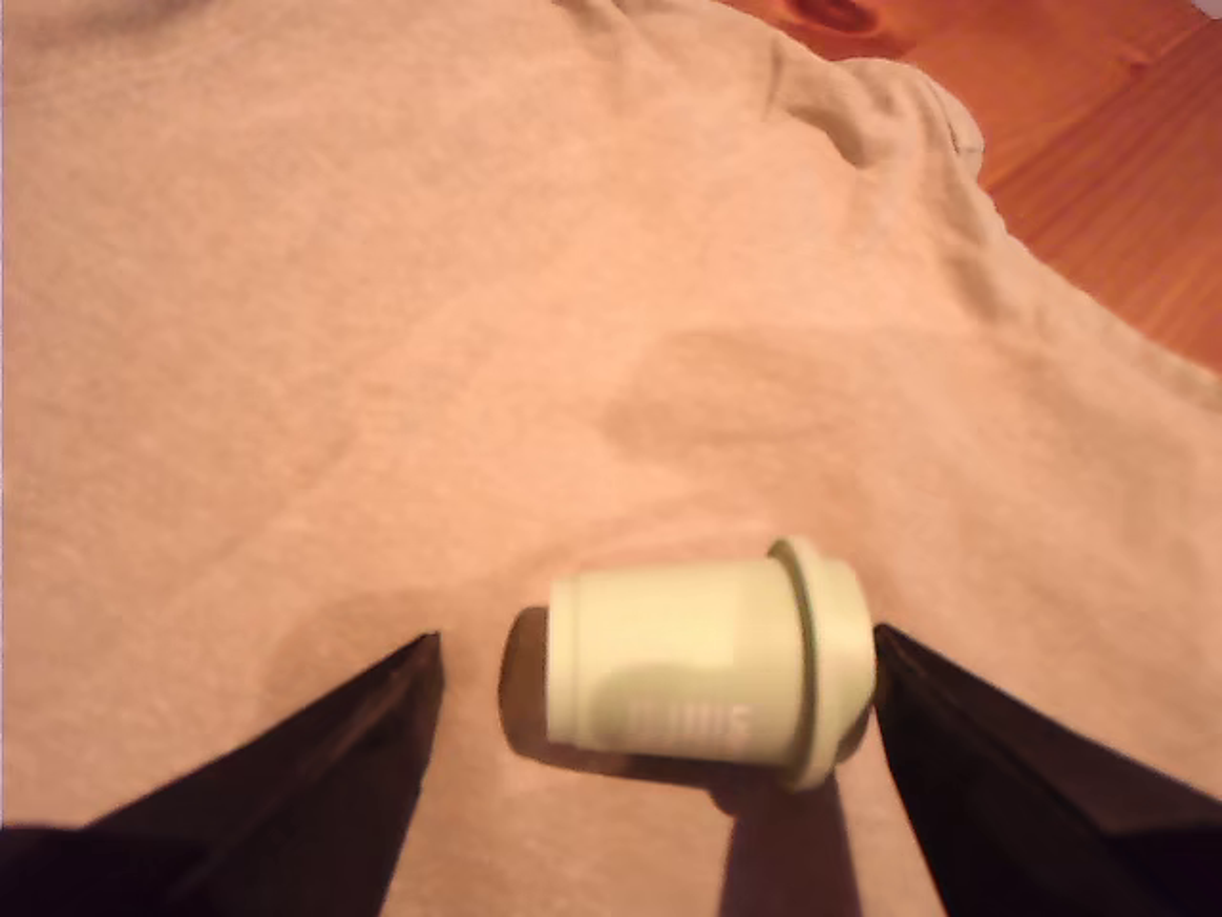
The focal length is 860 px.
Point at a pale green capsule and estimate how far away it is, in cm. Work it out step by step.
Pixel: (703, 661)
Opposite edges: (547, 662), (873, 662)
Apparent size = 873 - 547 = 326 px
Physical size ≈ 4.4 cm
Depth = focal length × physical size / apparent size = 860 × 4.4 / 326 = 11.6 cm
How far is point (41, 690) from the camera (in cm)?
11.7
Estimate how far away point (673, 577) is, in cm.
12.5
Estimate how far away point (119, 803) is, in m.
0.113
